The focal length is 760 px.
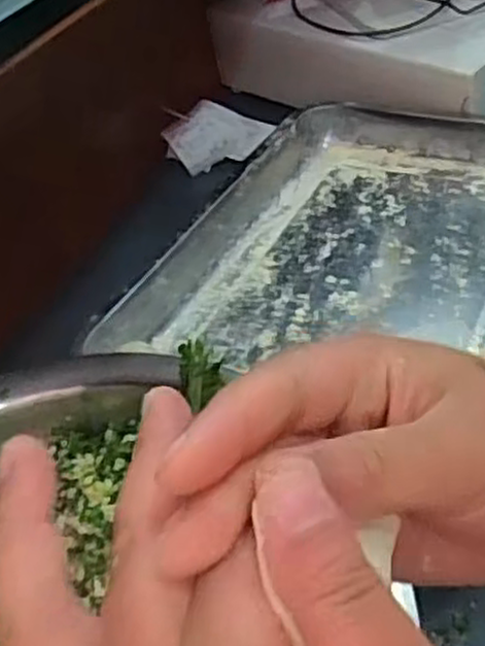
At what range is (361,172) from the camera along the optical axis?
0.708m

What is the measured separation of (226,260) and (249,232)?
41mm

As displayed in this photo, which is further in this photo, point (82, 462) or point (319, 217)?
point (319, 217)

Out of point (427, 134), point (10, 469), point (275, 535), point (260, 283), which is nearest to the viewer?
point (275, 535)

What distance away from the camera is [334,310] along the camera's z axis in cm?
58.0

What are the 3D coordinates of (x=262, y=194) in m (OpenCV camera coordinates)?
(0.018, -0.118, 0.693)

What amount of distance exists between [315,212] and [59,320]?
0.977 ft

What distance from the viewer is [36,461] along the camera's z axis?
0.651 ft

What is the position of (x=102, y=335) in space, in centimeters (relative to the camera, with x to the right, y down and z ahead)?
(-9.6, 0.7, 54.9)

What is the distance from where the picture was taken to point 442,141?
69.3cm

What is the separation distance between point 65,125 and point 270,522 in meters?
0.793

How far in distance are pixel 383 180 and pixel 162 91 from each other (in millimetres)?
342

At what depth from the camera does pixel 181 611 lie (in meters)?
0.174

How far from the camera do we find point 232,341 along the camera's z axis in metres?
0.572

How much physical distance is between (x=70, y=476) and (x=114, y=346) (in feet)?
0.354

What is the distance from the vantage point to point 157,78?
891 millimetres

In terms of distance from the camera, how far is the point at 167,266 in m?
0.596

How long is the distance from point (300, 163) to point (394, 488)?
0.576 m

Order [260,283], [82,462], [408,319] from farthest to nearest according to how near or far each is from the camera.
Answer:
[260,283] → [408,319] → [82,462]

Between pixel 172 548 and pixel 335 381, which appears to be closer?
pixel 172 548

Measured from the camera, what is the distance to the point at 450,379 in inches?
8.34

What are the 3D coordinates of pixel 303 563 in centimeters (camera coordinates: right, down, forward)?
(1.3, 4.8, 16.3)

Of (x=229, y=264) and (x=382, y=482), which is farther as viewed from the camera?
(x=229, y=264)
